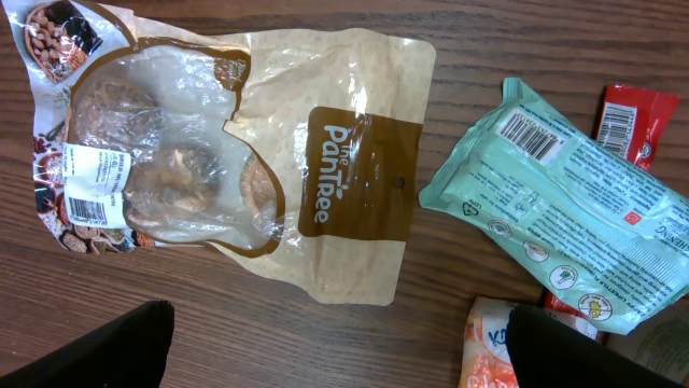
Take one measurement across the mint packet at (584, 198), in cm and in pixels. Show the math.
True span: about 6.7 cm
Endpoints: (531, 274), (616, 155)
Span in the image = sqrt((616 - 531)^2 + (274 - 155)^2) = 146 px
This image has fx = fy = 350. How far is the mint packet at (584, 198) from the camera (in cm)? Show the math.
Distance = focal length * true span / span in the image = 350 * 6.7 / 146 = 16.1 cm
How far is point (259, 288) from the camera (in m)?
0.228
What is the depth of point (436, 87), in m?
0.194
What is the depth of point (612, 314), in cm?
15.9
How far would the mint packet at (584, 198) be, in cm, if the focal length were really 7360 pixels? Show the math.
Distance = focal length * true span / span in the image = 7360 * 6.7 / 146 = 337.8 cm
